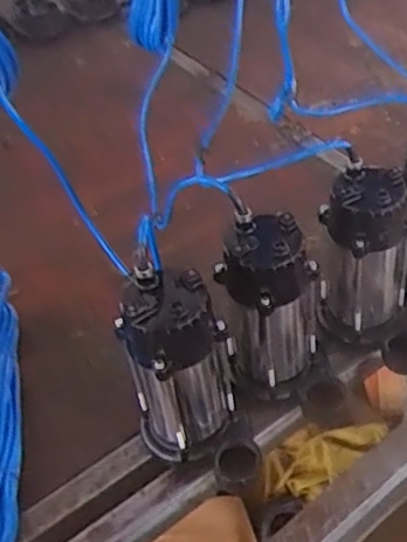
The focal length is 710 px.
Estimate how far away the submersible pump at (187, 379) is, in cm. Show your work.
Endpoints: (168, 269), (226, 489)
Actual size: about 24.5 cm
Size in the image = sqrt((226 - 168)^2 + (489 - 269)^2) = 228 px
Depth = focal length * actual size / size in the image = 710 * 24.5 / 228 = 76.3 cm
